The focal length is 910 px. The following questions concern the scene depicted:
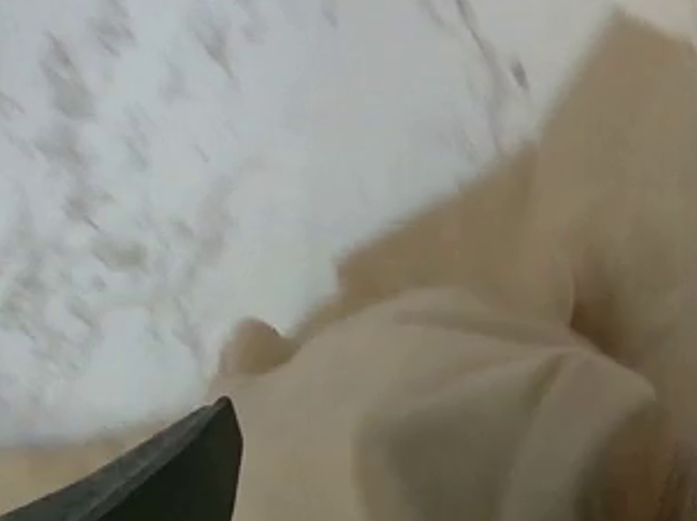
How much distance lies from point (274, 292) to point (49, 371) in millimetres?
138

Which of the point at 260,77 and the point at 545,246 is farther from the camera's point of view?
the point at 260,77

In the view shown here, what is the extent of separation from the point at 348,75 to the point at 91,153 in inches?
6.44

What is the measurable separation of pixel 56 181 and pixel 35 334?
93 millimetres

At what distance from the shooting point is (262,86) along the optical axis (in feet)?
1.73

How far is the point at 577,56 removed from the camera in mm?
454

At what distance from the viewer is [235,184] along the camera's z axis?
514 mm

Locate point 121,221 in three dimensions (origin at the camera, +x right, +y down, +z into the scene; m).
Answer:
(-0.125, -0.022, 0.537)

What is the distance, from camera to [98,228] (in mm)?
542

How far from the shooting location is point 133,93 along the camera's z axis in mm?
564

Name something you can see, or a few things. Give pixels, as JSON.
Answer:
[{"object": "cloth", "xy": [566, 415]}]

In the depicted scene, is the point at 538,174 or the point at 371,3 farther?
the point at 371,3

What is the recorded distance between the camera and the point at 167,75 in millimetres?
558

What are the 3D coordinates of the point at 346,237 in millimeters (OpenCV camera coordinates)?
(0, -12, 475)

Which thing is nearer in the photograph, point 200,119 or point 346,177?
point 346,177

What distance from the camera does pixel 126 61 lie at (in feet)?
1.89

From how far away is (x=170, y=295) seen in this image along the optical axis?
50.8 cm

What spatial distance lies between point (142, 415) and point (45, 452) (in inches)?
2.37
